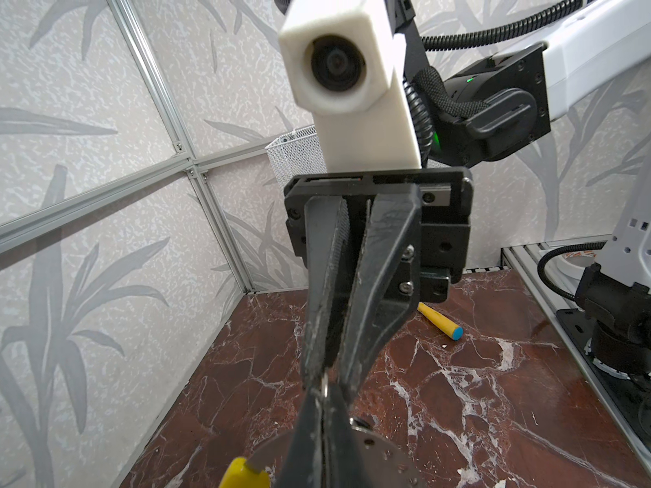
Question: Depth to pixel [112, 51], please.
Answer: Around 56.5 centimetres.

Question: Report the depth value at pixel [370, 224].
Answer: I'd say 12.1 centimetres.

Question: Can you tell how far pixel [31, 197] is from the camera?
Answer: About 41.8 centimetres from the camera.

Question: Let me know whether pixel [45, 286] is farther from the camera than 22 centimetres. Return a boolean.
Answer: True

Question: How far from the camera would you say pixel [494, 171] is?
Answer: That's 60.2 centimetres.

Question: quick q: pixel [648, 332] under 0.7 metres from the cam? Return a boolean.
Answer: True

